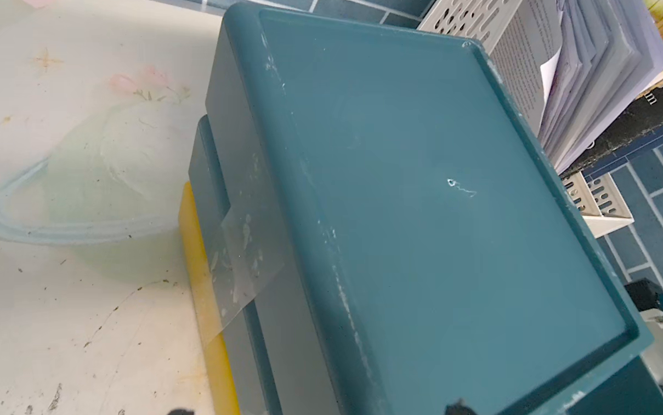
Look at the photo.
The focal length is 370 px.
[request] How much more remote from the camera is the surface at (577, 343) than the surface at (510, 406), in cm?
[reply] 3.1 centimeters
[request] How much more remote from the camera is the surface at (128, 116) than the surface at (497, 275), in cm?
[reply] 19.9 centimeters
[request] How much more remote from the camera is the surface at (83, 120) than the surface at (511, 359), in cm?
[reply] 19.5 centimeters
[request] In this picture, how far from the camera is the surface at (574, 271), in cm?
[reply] 20.2 centimeters
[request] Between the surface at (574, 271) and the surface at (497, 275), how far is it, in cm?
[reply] 5.9 centimeters
